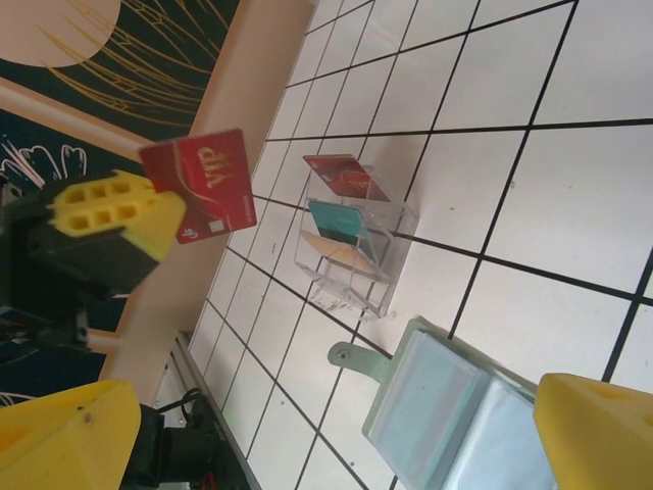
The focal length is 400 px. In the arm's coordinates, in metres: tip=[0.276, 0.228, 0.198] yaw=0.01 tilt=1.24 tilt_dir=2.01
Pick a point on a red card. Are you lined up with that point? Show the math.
Red card: pixel (205, 168)
Where the gripper would land, going straight down: (637, 449)
Offset right in the image ~ -0.101 m
Offset up in the image ~ 0.143 m
Image right, in the arm's axes = (cos(yaw), sin(yaw)) = (cos(0.01), sin(0.01)) = (1.000, 0.010)
Image up, in the arm's axes = (-sin(yaw), cos(yaw)) = (-0.010, 1.000)
Move = offset right * image right + offset up * image up = -0.101 * (1.000, 0.010) + 0.143 * (-0.010, 1.000) = (-0.102, 0.142) m
Goal = tip + move = (0.276, 0.228) + (-0.102, 0.142) = (0.174, 0.370) m
Distance to move = sqrt((-0.102)**2 + 0.142**2) = 0.175 m
Lined up (within 0.02 m)? 0.175 >= 0.02, so no
